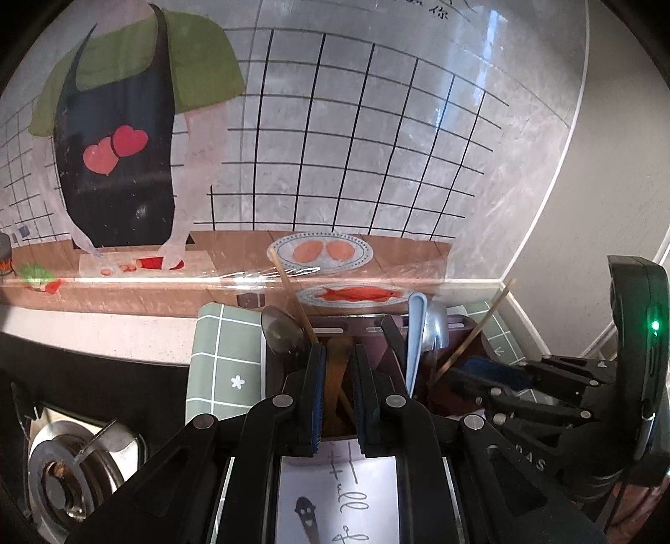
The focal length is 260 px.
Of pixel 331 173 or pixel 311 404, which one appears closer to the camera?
pixel 311 404

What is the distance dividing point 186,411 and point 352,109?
31.0 cm

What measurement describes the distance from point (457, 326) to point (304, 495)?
0.210 meters

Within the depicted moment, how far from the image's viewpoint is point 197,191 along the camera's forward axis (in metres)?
0.204

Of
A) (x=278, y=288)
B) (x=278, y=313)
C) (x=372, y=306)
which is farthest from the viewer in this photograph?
(x=372, y=306)

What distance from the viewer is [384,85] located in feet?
0.556

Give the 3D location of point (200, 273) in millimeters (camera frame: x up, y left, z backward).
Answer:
(10, 155, -265)

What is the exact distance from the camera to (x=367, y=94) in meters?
0.174

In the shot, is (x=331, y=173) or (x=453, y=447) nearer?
(x=453, y=447)

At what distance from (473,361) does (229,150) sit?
26.6cm

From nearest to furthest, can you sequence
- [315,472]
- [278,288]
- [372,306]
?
1. [315,472]
2. [278,288]
3. [372,306]

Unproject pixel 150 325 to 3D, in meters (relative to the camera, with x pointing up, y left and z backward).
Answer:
(-0.055, 0.238, -0.265)

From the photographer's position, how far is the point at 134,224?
0.672ft

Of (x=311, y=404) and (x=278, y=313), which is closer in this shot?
(x=311, y=404)

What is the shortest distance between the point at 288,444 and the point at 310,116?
0.720 ft

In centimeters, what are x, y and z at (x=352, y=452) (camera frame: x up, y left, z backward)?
(-16.2, -1.5, -20.7)

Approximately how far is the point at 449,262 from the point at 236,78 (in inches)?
12.86

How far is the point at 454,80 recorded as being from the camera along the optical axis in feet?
0.545

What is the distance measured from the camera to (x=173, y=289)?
0.848 ft

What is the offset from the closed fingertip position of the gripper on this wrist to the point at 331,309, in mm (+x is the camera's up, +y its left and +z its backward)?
(1, 5, -190)

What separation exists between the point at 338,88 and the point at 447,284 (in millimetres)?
292

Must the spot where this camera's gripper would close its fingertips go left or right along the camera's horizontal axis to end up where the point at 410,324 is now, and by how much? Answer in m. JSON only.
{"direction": "right", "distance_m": 0.059}

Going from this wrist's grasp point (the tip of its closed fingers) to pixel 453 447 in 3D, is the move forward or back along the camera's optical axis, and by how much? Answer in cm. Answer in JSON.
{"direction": "back", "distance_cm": 7.0}

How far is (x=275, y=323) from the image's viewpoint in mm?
162

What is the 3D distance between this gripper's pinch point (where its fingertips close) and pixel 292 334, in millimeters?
43

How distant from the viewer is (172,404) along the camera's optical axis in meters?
0.201

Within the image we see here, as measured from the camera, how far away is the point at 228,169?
0.650 ft
